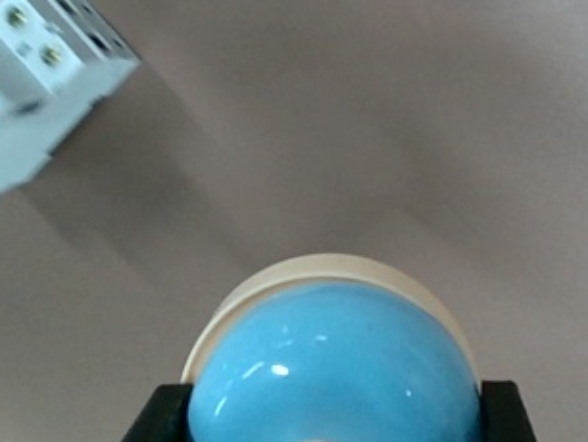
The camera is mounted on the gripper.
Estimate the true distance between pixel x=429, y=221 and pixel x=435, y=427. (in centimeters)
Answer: 14.5 centimeters
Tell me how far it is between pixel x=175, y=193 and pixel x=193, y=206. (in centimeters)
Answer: 0.9 centimeters
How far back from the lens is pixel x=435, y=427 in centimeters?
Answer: 13.3 centimeters
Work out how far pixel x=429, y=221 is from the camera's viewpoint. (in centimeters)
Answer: 27.1 centimeters
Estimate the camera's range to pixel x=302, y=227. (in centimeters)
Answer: 28.6 centimeters
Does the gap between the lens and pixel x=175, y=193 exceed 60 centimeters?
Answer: Nope
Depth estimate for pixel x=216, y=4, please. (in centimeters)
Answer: 27.2 centimeters
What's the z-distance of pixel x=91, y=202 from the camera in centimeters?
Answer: 30.9 centimeters
